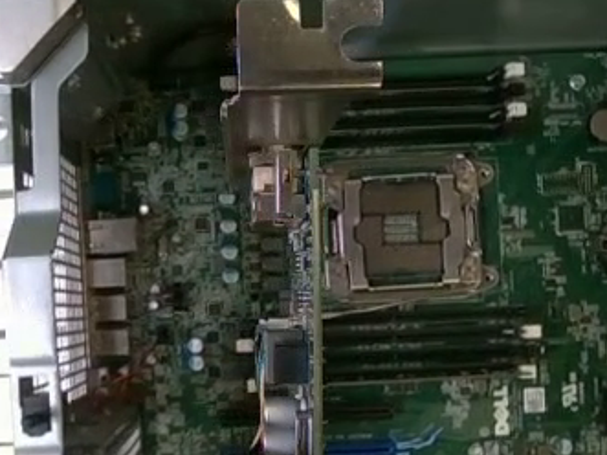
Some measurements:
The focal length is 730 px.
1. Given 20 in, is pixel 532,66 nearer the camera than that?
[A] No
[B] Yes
B
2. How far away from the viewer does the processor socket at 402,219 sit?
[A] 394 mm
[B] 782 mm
A
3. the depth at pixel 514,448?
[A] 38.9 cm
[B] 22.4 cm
A
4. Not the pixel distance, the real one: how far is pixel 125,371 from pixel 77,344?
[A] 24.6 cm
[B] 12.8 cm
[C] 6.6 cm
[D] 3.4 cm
C
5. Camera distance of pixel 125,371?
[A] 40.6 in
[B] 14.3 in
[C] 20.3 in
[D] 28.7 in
B
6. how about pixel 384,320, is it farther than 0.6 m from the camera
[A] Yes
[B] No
B
